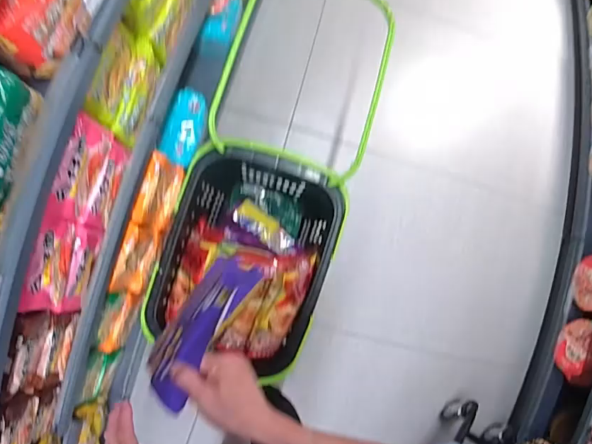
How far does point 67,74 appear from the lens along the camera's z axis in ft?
1.598

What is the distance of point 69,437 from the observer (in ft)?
3.045

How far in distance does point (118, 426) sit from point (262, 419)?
0.608 feet

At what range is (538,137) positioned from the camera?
1.521m

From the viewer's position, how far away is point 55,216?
2.048 ft

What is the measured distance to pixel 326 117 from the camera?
144.9 centimetres

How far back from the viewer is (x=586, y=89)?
144.8cm

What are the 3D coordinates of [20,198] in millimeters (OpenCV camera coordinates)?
(-346, -20, 471)

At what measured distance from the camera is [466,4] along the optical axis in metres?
1.583

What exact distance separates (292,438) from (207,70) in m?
1.087

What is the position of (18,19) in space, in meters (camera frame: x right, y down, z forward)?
(-0.313, -0.224, 0.379)

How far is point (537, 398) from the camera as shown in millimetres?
1361

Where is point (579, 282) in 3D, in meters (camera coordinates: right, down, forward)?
(1.061, 0.264, 1.354)

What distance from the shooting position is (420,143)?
1.490 meters
